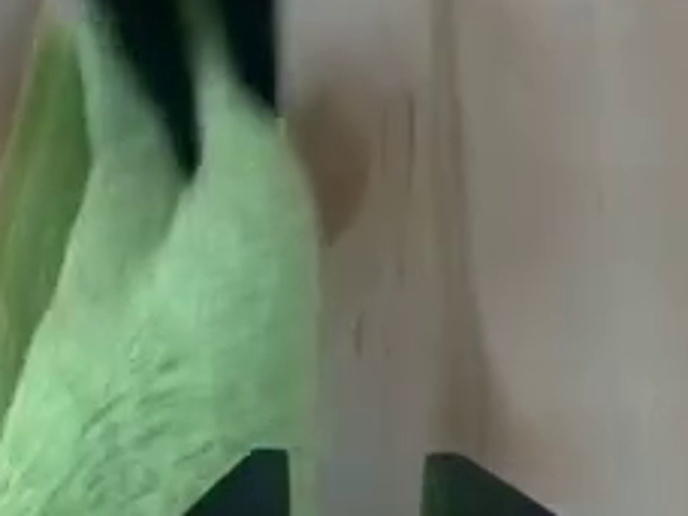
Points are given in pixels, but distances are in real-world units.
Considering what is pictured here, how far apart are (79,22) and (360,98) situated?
62mm

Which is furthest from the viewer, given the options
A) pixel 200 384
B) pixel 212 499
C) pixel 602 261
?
pixel 602 261

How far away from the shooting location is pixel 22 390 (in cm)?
16.9

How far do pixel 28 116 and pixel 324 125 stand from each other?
0.198 ft

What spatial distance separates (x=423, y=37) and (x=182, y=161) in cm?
6.6

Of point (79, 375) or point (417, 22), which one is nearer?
point (79, 375)

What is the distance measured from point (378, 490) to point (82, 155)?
87mm

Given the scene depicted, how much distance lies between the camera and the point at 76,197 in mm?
189

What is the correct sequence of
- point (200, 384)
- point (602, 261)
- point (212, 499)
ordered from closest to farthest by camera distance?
point (212, 499), point (200, 384), point (602, 261)

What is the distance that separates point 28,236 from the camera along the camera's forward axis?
18.3 centimetres

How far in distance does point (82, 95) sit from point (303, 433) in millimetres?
84

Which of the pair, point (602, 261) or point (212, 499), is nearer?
point (212, 499)

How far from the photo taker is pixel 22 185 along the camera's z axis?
0.19m

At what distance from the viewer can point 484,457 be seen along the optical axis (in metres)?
0.18

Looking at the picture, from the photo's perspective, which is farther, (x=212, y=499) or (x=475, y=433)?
(x=475, y=433)

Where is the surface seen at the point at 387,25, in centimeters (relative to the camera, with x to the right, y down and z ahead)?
(0.9, -5.1, 22.3)

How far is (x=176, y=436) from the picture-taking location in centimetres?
16.4

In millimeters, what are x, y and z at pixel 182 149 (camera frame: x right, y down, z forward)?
(-32, -21, 192)

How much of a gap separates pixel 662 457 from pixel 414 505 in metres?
0.05

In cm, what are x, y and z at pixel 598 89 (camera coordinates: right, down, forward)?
(5.6, -3.7, 22.5)

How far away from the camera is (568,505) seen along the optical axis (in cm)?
17.7

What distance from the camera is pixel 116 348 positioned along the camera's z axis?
0.17m

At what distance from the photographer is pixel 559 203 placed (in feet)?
0.68
